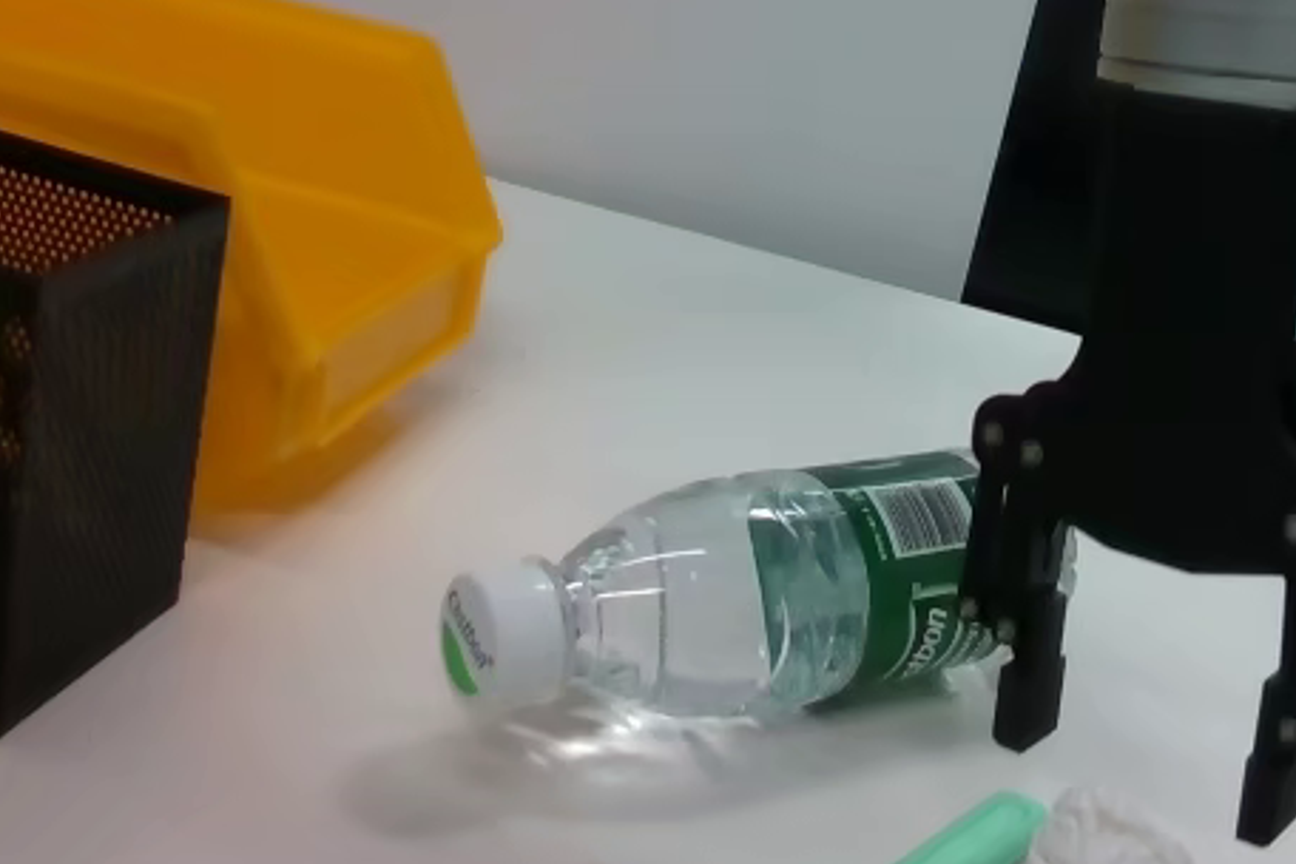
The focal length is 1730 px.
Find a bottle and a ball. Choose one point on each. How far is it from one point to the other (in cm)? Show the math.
Bottle: pixel (731, 603), depth ≈ 41.3 cm
Ball: pixel (1104, 837), depth ≈ 37.6 cm
Difference across the image ≈ 9.3 cm
Depth difference = 41.3 − 37.6 = 3.7 cm
Straight-line distance = √(difference across the image² + depth difference²) = √(9.3² + 3.7²) = 10.0 cm
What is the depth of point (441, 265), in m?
0.543
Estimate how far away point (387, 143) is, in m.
0.570
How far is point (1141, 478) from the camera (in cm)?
32.9
